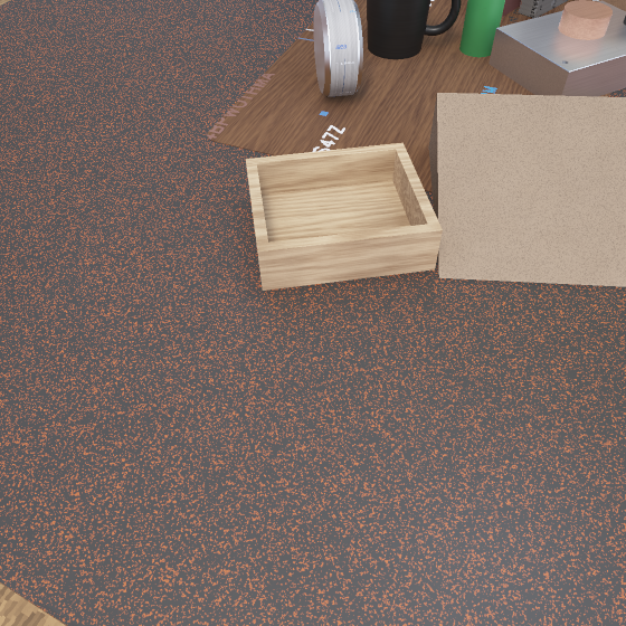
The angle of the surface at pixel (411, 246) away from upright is 0 degrees.
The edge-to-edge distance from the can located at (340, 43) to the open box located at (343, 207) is 115 mm.
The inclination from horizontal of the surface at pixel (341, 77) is 79 degrees.
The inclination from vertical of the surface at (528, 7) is 0 degrees.
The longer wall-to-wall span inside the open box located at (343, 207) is 109 mm.
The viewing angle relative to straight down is 41 degrees.
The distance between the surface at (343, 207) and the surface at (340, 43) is 168 mm.
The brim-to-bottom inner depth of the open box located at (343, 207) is 29 mm.
